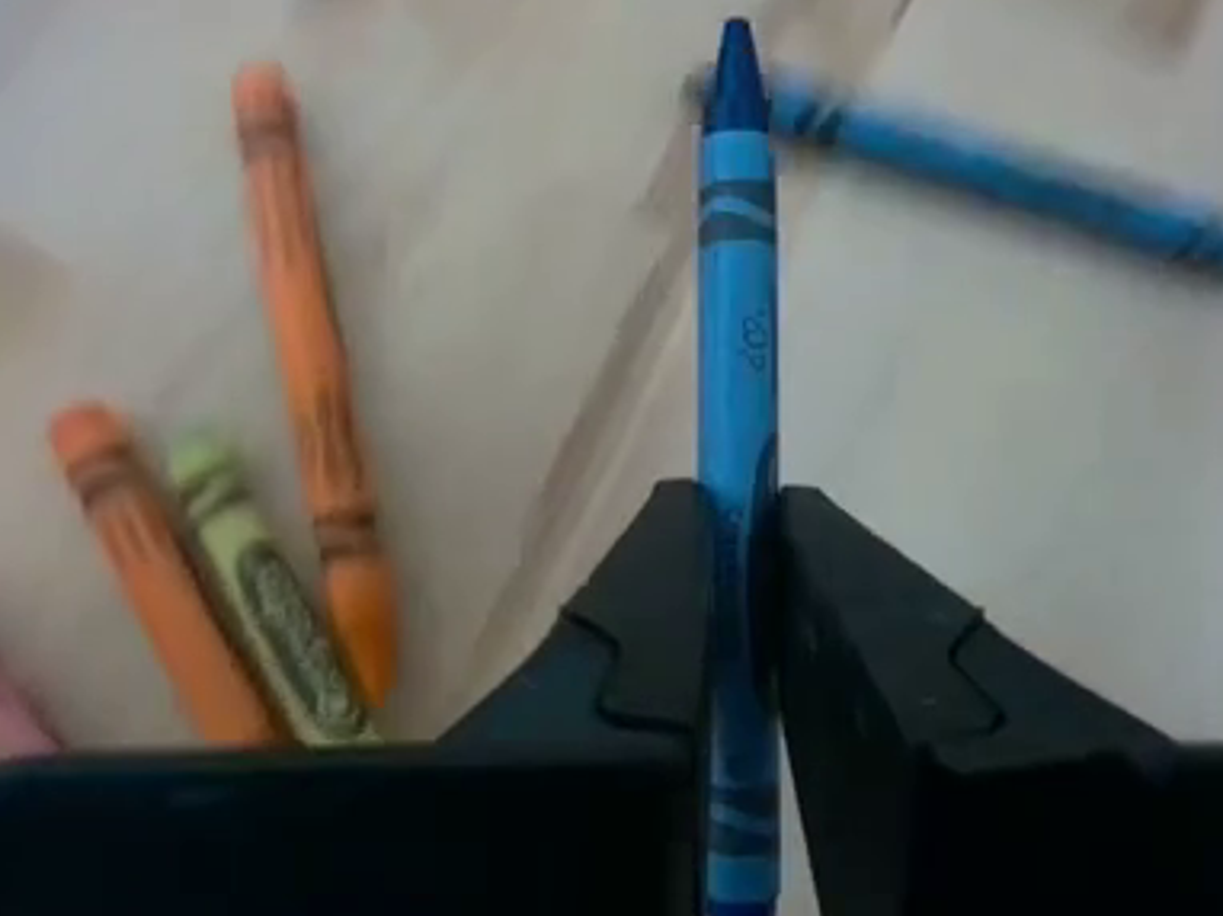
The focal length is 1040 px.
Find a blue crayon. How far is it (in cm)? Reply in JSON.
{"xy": [737, 168], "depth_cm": 10.4}
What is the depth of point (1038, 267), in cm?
15.7
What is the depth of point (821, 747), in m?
0.078
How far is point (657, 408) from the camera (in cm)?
15.0
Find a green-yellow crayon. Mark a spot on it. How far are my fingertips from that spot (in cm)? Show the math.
Where the fingertips would meet: pixel (745, 533), depth ≈ 11.0 cm
Green-yellow crayon: pixel (251, 584), depth ≈ 13.7 cm
Ahead = object depth − fingertip depth = 13.7 − 11.0 = 2.7 cm
Right of the fingertips ≈ -6.3 cm
Down from the fingertips ≈ 1.2 cm
Total distance = √(ahead² + right² + down²) = √(2.7² + (-6.3)² + 1.2²) = 7.0 cm
